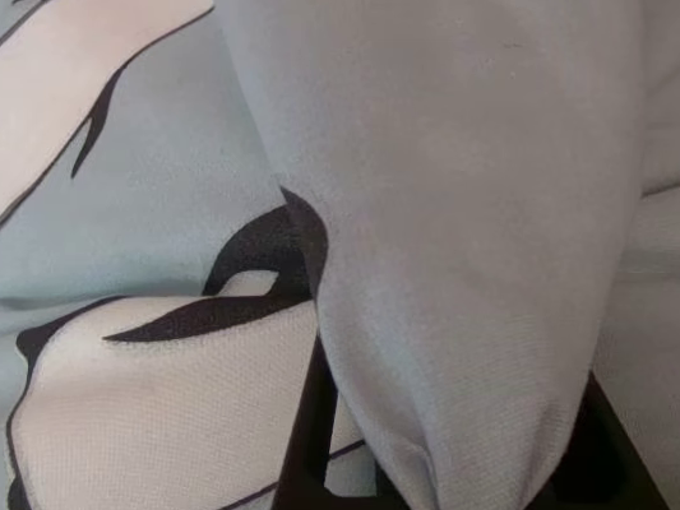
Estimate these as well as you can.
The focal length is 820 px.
Would you say the penguin pillow @ x=91, y=205 sits under 40 centimetres away from the camera? Write 1 for yes and 0 for no. Answer: 1
I'd like the distance from the camera to the surface at x=61, y=267. I need it in centimetres. Answer: The surface at x=61, y=267 has a depth from the camera of 18.5 centimetres.
Looking at this photo, what's the depth of the surface at x=83, y=107? I need it in centimetres. Answer: Along the camera's viewing axis, the surface at x=83, y=107 is 19.8 centimetres out.
Need depth of the surface at x=50, y=362 from the camera. I need it in centimetres. Answer: The estimated depth of the surface at x=50, y=362 from the camera is 16.6 centimetres.
